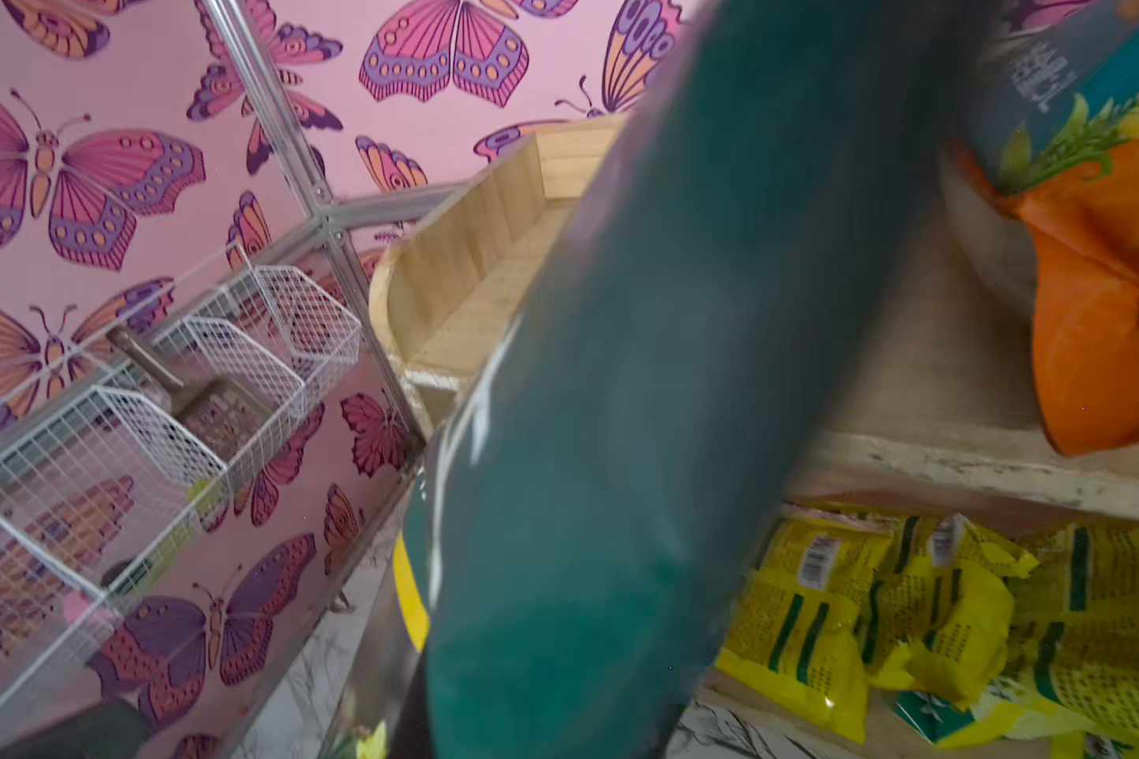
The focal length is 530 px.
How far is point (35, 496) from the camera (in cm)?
49.3
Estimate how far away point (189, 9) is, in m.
0.63
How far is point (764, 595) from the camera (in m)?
0.32
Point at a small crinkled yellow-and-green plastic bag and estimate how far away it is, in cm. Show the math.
Location: (790, 652)
Endpoints: (789, 709), (816, 511)
Size in the image = √((816 − 789)² + (709 − 511)²) = 200 px
Actual size ≈ 11.3 cm
Distance = focal length × actual size ÷ size in the image = 530 × 11.3 ÷ 200 = 29.9 cm
